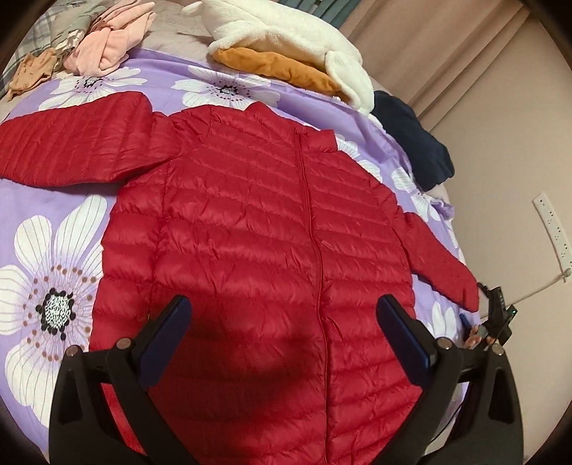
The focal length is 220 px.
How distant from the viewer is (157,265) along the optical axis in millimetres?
173

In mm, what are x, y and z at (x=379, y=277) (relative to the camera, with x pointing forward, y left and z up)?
(293, -135, -60)

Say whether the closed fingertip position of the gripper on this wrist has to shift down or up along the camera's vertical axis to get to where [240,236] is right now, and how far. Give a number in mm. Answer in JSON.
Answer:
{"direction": "up", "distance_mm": 34}

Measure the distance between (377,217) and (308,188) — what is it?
0.463 ft

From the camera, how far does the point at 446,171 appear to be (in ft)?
1.814

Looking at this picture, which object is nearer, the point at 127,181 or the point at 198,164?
the point at 127,181

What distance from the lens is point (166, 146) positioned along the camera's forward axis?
0.719 ft

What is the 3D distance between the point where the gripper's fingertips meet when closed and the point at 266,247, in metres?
0.104

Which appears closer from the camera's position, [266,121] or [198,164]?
[198,164]

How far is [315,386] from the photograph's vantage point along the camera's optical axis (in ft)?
0.582

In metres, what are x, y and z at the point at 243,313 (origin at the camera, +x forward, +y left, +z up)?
(0.188, 0.038, -0.069)

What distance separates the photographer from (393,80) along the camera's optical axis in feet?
3.192

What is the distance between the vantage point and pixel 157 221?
0.190 metres

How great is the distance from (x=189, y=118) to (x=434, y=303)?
56.0cm

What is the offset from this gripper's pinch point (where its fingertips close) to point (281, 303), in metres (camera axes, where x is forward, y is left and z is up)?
(0.078, 0.004, -0.031)

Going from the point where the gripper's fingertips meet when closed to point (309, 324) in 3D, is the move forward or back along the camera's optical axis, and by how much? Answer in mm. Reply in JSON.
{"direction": "forward", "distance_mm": 80}

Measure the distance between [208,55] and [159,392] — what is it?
0.622m

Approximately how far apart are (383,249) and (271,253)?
19.7cm

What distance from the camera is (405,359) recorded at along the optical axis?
0.078 m

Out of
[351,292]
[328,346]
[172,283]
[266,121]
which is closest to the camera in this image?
[172,283]

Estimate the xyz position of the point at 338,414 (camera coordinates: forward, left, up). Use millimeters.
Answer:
(170, -55, -187)

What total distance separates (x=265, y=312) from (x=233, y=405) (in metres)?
0.093

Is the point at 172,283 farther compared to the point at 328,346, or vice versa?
the point at 328,346

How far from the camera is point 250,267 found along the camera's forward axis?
21.1cm

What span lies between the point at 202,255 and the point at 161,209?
0.066 m

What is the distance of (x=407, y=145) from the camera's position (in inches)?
20.92

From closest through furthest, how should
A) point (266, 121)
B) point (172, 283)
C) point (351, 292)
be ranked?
1. point (172, 283)
2. point (351, 292)
3. point (266, 121)
